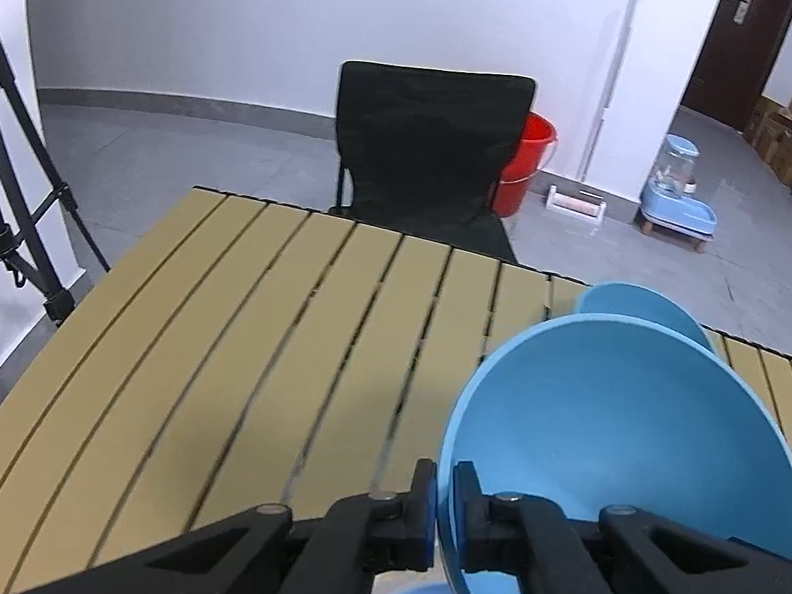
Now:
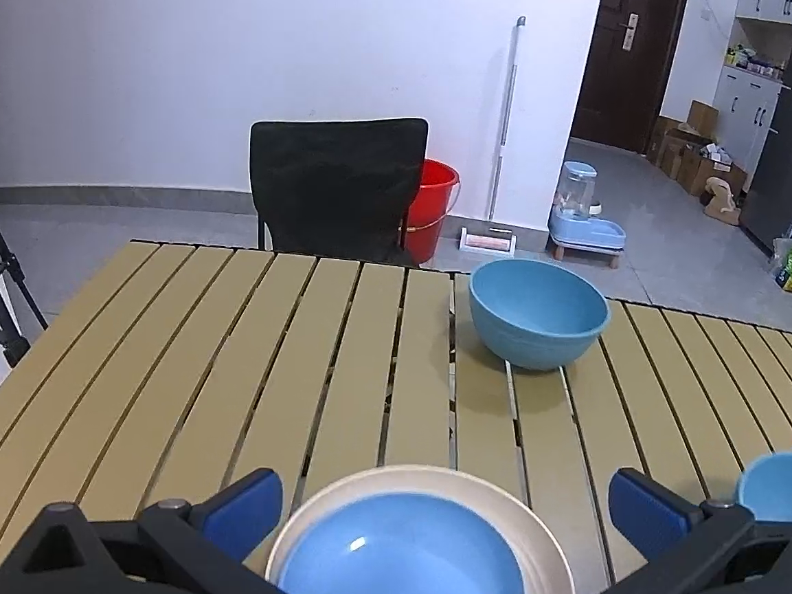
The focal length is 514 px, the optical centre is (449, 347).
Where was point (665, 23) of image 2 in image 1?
[780, 3]
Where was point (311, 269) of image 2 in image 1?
[395, 247]
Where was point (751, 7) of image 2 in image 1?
out of view
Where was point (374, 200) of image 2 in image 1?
[468, 158]
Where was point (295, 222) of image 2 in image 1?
[381, 173]
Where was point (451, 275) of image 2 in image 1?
[548, 275]
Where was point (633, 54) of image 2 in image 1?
[744, 28]
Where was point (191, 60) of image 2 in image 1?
out of view
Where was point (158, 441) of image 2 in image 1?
[208, 452]
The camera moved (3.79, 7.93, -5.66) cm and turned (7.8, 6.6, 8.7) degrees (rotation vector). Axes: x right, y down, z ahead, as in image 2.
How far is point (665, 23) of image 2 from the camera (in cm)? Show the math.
Same point in image 1: (780, 3)
Lens distortion: too large to triangulate
Estimated depth ≈ 309.6 cm
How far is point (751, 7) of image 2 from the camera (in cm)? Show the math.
Same point in image 1: out of view, so can't triangulate
Estimated depth ≈ 270.5 cm
